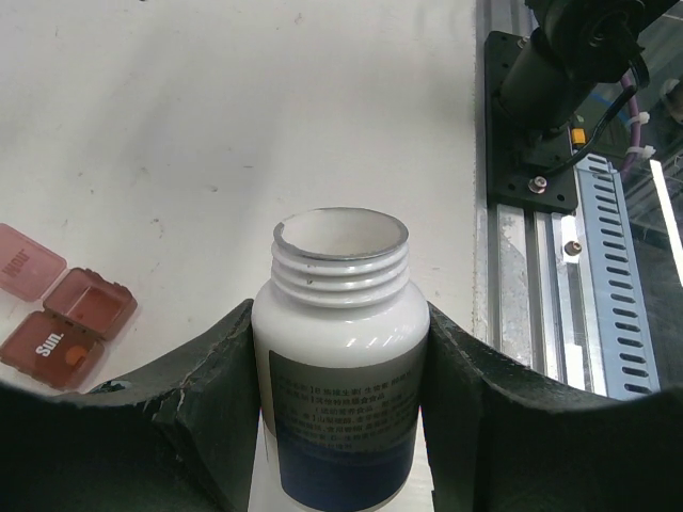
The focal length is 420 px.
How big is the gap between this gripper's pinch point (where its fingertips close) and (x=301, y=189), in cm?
16.4

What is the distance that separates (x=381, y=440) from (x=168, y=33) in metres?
0.368

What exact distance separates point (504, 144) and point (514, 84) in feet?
0.149

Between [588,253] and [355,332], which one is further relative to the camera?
[588,253]

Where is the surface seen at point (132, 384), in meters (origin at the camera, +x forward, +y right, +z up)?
(0.075, -0.038, -0.023)

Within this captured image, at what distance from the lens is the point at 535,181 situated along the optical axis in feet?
1.035

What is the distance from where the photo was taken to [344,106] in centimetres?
33.7

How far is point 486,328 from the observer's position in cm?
27.1

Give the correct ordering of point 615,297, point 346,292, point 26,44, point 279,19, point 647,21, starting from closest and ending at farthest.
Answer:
point 346,292
point 647,21
point 615,297
point 26,44
point 279,19

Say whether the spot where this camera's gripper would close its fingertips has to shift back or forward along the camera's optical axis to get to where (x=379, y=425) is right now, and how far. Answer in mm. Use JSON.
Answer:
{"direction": "back", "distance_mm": 40}

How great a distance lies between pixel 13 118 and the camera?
28.8cm

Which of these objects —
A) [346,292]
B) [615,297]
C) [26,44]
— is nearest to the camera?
[346,292]

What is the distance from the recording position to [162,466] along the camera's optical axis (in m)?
0.064

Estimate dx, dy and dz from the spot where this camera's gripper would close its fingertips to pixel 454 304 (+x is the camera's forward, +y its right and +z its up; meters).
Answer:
(0.122, 0.073, -0.011)

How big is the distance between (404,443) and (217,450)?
0.183ft

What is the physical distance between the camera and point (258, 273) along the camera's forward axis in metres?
0.263

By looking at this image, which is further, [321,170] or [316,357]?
[321,170]

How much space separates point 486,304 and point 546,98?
0.534ft

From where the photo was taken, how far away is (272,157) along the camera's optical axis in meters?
0.304

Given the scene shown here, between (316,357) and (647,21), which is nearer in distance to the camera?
(316,357)

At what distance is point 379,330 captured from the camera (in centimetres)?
10.2

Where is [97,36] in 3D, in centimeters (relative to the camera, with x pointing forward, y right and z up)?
(33.3, -19.7, 18.0)

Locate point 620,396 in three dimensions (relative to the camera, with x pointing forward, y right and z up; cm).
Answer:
(26.3, 17.7, -8.6)

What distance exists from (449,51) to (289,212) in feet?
0.772

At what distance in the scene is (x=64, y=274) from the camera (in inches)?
9.52

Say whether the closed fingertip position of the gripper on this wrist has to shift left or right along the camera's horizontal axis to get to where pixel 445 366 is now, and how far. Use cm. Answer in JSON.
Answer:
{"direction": "right", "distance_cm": 2.5}

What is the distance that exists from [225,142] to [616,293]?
0.991 feet
